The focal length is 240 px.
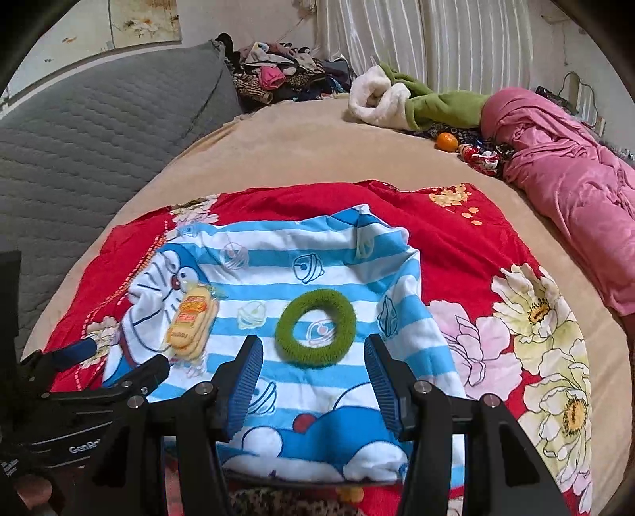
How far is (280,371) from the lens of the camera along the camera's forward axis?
0.210 m

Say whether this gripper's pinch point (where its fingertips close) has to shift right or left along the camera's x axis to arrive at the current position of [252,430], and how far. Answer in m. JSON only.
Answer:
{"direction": "left", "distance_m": 0.056}

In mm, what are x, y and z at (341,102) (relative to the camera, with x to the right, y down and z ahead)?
(136, -904, 1019)

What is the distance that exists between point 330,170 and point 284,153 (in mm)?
170

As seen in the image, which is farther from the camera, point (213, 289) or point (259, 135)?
point (259, 135)

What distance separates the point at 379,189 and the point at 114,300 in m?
0.440

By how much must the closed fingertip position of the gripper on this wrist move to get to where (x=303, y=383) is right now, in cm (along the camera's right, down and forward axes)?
(-1.2, 5.7, 7.2)

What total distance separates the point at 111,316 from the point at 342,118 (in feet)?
3.095

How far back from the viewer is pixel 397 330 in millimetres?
199

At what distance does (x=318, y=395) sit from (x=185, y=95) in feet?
4.187

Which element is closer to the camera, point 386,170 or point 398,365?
point 398,365

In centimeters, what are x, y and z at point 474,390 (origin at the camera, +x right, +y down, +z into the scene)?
(14.5, 10.3, 17.0)

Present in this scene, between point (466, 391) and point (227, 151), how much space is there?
31.75 inches

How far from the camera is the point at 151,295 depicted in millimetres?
237

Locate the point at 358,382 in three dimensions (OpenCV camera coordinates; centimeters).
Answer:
(3.7, 9.1, 19.6)

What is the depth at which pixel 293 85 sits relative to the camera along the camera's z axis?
47.75 inches

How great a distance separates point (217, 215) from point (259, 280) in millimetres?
186

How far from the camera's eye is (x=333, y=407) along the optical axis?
0.185 metres

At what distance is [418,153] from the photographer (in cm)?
52.1

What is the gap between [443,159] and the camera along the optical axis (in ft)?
1.618

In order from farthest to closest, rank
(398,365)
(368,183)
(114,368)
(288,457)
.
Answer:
(368,183) > (114,368) > (288,457) > (398,365)

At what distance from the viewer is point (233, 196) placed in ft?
1.280

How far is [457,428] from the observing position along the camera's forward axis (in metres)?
0.064

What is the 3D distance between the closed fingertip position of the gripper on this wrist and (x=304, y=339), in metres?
0.102

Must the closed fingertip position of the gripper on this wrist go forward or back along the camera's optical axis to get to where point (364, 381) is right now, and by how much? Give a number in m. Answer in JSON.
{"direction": "forward", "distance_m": 0.067}

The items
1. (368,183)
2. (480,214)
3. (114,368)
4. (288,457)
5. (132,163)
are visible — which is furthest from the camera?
(132,163)
